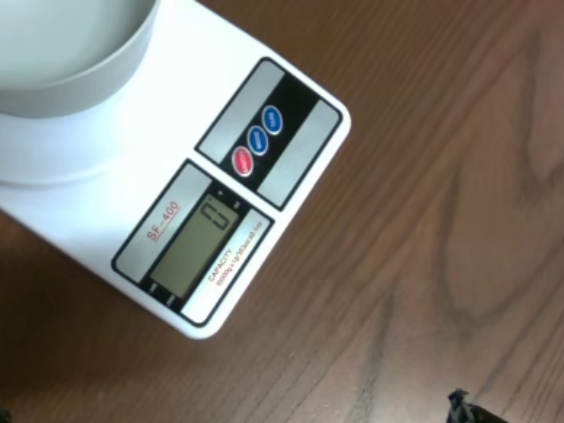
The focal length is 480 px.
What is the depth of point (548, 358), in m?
0.261
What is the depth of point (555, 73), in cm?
29.7
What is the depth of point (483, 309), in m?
0.263
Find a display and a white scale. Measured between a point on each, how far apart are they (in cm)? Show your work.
Display: at (213, 219), depth ≈ 24.1 cm
White scale: at (161, 181), depth ≈ 23.8 cm
Gap across the image ≈ 3.2 cm
Depth gap = 24.1 − 23.8 = 0.3 cm
Straight-line distance = √(gap across the image² + depth gap²) = √(3.2² + 0.3²) = 3.2 cm
